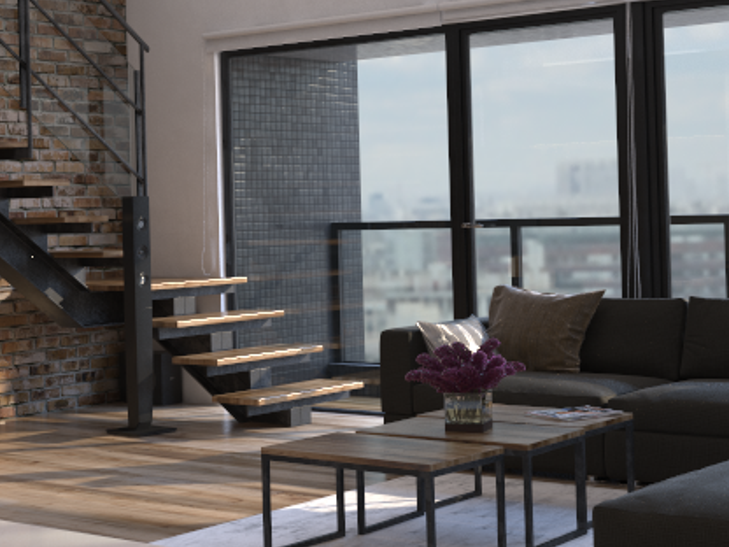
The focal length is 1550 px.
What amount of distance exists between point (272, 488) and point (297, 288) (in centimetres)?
256

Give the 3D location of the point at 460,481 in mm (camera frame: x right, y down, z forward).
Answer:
(377, 828, 6326)

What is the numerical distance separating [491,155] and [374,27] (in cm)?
95

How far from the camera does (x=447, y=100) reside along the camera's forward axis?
317 inches

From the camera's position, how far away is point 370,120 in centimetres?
835

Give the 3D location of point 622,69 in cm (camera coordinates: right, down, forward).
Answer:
(123, -97, 747)

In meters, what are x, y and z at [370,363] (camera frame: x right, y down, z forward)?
(0.03, 0.48, 8.43)

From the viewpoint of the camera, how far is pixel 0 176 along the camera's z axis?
8.48m

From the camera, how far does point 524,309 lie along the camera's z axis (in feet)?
23.1

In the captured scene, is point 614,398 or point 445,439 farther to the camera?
point 614,398

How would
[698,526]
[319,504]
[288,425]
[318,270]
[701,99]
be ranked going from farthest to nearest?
[318,270], [288,425], [701,99], [319,504], [698,526]

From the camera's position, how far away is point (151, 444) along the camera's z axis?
7498mm

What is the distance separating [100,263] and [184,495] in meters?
2.36

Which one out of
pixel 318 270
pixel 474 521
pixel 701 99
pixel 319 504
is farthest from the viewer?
pixel 318 270

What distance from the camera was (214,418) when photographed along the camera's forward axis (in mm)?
8425

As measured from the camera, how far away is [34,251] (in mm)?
8073

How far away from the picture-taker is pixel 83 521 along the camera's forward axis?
5631 mm

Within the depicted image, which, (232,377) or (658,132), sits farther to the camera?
(232,377)

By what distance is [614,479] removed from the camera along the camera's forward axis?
6.35 meters

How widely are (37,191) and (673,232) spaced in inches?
122

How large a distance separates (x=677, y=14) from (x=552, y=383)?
1.99 m

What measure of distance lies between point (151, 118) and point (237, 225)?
885mm

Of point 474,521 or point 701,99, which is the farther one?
point 701,99
